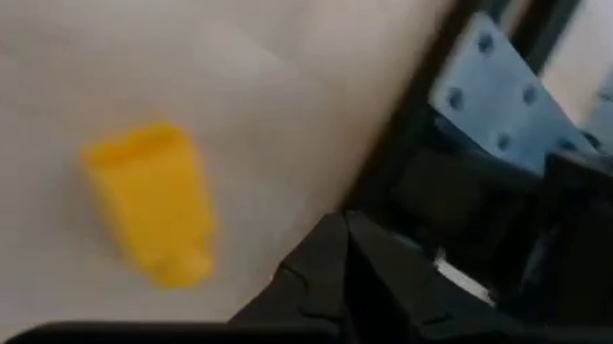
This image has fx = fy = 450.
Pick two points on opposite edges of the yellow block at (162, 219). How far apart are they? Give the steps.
Physical size ≈ 6.7 cm
Edge pixels: (132, 133), (186, 285)
Size in the image = √((186 - 132)² + (285 - 133)²) = 161 px
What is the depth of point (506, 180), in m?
0.182
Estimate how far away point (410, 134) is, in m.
0.219
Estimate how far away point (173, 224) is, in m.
0.169
